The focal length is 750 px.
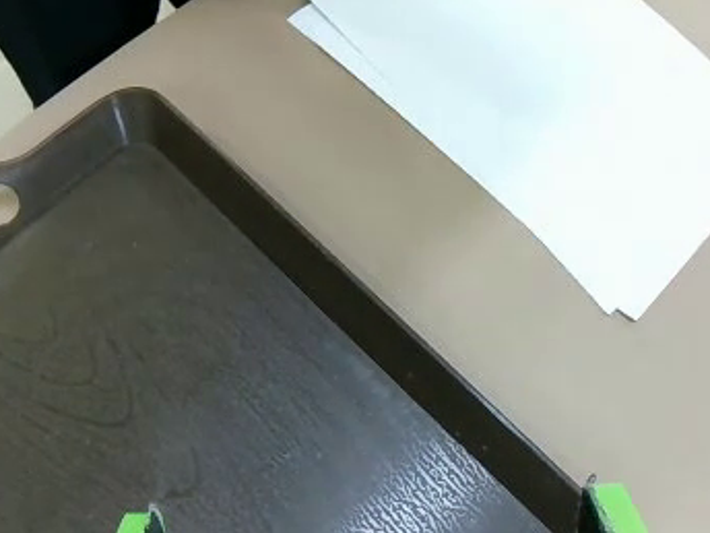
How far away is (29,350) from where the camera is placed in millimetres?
375

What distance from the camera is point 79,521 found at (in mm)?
339

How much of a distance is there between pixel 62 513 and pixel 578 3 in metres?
0.47

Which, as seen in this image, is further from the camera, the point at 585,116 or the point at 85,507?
the point at 585,116

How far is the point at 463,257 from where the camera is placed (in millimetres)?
417

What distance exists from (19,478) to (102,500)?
0.05 meters

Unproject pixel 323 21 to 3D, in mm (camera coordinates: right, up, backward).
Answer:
(-21, 165, -485)

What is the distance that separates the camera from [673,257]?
0.42m

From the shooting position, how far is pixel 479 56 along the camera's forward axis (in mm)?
479

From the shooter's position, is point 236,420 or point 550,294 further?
point 550,294

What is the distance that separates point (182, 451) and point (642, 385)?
0.819 ft

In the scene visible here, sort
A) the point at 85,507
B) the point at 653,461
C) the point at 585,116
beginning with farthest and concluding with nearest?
the point at 585,116 > the point at 653,461 > the point at 85,507

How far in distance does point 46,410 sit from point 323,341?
150 mm

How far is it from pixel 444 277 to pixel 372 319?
0.175ft

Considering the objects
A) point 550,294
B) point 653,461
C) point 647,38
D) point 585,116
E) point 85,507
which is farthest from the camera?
point 647,38

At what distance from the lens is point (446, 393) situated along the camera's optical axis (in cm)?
36.9

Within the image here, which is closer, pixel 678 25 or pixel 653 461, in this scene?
pixel 653 461

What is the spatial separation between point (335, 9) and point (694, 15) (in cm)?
27.6

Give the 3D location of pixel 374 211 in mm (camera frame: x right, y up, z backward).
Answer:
(11, 31, -427)

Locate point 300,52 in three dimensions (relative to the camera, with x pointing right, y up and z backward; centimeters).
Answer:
(-3.5, 13.9, -47.3)

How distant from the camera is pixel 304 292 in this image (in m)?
0.40

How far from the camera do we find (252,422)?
0.37m

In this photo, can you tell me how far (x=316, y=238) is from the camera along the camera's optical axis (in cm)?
39.7
